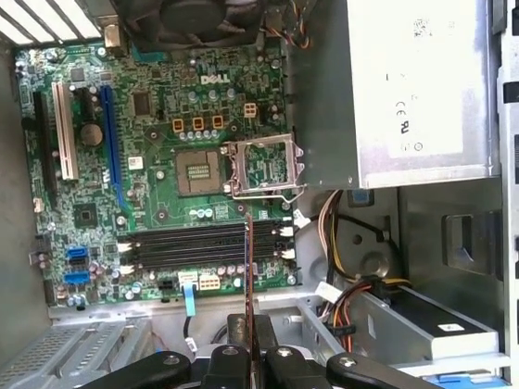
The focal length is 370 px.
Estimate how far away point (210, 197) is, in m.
0.349
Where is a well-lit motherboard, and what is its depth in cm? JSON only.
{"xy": [136, 184], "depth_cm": 34.6}
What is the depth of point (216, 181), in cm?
34.4
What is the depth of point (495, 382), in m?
0.211
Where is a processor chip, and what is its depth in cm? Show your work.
Position in the image: (196, 167)
Edge pixels: (196, 151), (200, 194)
Size in the image = √((200 - 196)² + (194 - 151)²) = 43 px
True size ≈ 4.0 cm
Depth = focal length × true size / size in the image = 370 × 4.0 / 43 = 34.4 cm
